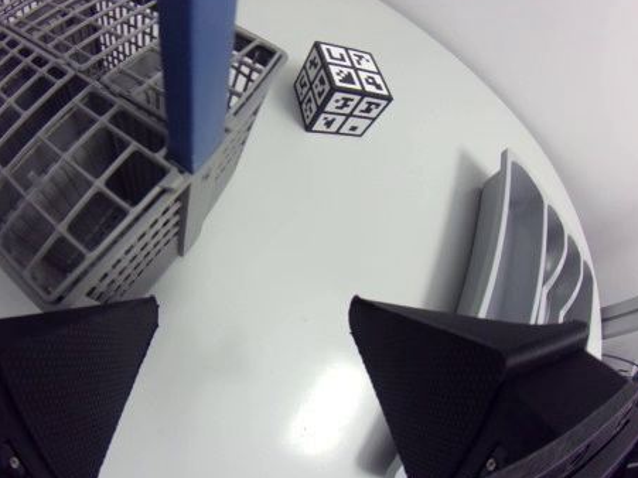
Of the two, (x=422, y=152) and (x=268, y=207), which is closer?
(x=268, y=207)

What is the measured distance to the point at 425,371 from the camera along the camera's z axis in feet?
0.224

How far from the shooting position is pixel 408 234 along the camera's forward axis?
0.947 feet

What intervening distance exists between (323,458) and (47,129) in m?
0.256

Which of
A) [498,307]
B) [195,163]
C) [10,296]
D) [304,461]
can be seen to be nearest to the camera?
[195,163]

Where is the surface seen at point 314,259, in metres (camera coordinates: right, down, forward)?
(-0.003, 0.015, 0.242)

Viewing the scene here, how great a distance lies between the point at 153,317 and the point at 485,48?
637 mm

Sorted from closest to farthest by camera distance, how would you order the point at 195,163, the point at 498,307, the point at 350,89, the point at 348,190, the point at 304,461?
the point at 195,163 < the point at 304,461 < the point at 350,89 < the point at 348,190 < the point at 498,307

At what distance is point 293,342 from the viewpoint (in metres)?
0.216

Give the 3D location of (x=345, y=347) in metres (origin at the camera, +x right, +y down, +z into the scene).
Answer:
(0.022, 0.080, 0.231)

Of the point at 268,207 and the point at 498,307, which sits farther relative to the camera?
the point at 498,307

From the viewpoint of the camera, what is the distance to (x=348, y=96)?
239 mm

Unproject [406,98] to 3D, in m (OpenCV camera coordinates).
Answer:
(0.114, -0.169, 0.361)

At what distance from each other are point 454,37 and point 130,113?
1.940 feet

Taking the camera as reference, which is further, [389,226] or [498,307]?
[498,307]

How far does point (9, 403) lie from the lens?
26 millimetres

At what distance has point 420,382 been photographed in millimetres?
70

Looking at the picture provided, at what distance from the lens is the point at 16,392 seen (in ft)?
0.093

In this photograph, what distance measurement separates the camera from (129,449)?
0.484ft

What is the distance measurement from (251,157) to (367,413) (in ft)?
0.728

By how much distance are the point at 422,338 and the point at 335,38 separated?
0.390 metres

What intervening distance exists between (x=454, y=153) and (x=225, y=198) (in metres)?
0.285

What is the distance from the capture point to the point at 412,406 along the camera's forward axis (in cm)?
7.1
